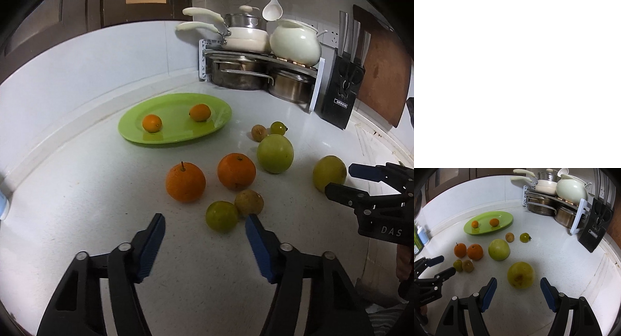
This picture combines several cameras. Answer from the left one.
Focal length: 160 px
depth to the green plate at (222, 114) - 28.0 cm
the small brown fruit at (249, 202)/the rack at (259, 55) closer to camera - the small brown fruit
pixel (335, 115) depth - 30.1 cm
camera-to-pixel (270, 184) distance - 18.2 cm
camera range to pixel (189, 290) - 10.6 cm
depth to the small green fruit at (222, 216) - 13.1 cm
estimated depth of pixel (204, 250) - 13.1 cm
